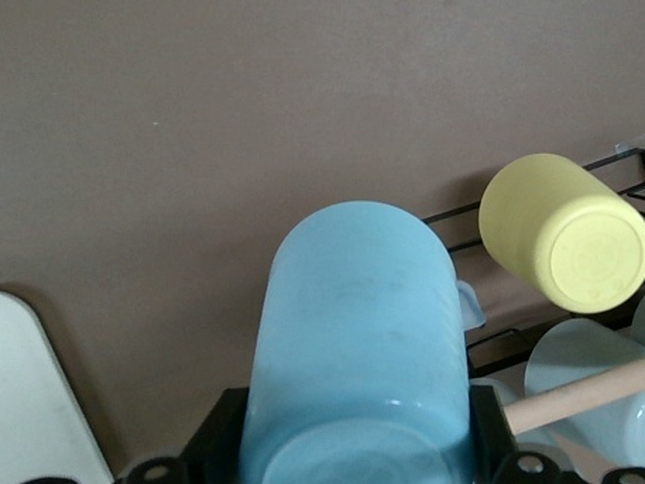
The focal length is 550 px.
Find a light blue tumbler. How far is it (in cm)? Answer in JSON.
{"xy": [354, 448], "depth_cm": 12.8}
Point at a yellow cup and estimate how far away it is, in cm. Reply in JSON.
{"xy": [555, 226], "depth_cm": 24.8}
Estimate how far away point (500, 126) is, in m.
0.401
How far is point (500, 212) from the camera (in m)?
0.300
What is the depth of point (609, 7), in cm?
39.6
